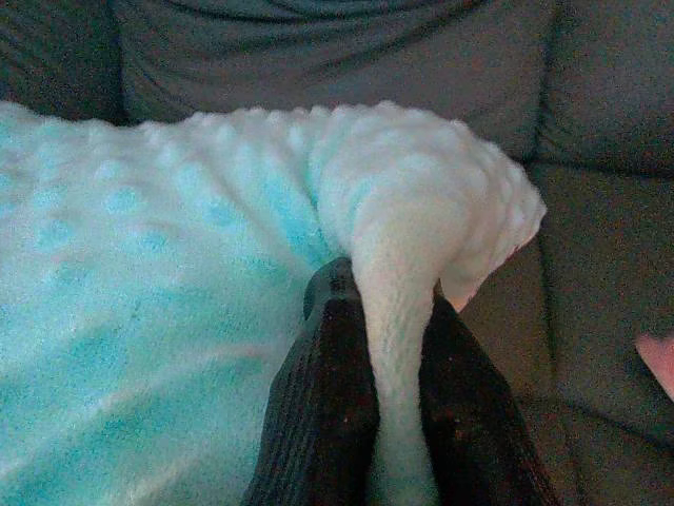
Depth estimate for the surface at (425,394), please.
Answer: Somewhere near 6 centimeters.
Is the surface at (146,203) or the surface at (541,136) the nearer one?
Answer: Pretty sure it's the surface at (146,203).
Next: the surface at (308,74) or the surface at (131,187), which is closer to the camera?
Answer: The surface at (131,187) is closer.
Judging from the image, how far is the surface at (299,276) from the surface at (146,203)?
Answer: That's roughly 5 centimeters.
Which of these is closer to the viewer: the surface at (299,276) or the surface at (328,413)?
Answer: The surface at (328,413) is in front.
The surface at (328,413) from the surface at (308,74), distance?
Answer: I'd say 41 centimeters.
